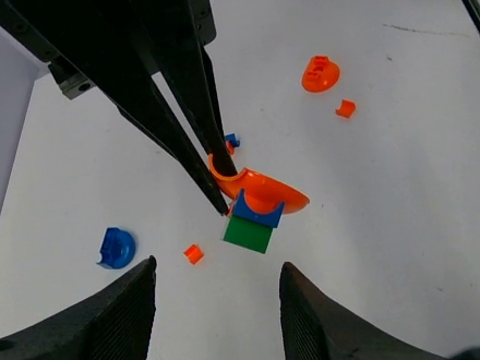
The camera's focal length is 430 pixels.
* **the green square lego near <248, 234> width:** 11 millimeters.
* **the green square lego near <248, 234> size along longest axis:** 18 millimeters.
